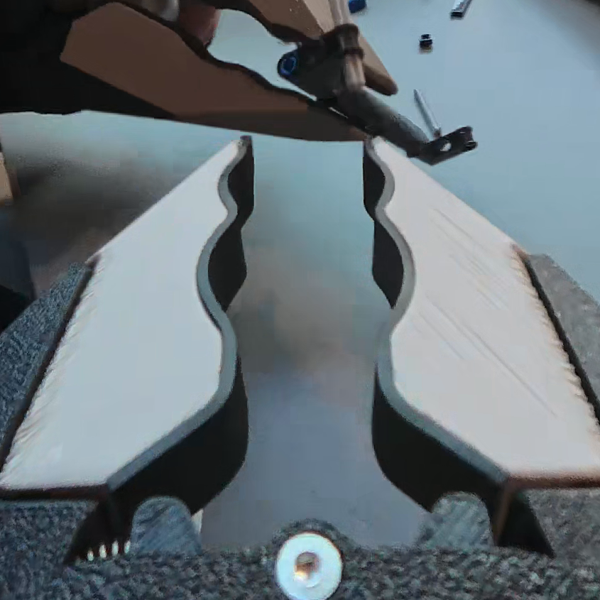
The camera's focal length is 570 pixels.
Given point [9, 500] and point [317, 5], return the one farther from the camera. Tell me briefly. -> It's point [317, 5].
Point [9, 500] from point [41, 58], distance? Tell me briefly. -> Around 157 millimeters.
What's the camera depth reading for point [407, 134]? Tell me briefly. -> That's 180 millimeters.
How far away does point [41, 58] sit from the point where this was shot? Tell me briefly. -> Its depth is about 176 millimeters.
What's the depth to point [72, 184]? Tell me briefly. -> Looks like 301 millimeters.
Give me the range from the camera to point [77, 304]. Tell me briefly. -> It's about 88 millimeters away.
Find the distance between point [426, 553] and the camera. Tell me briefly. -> I'd say 58 millimeters.
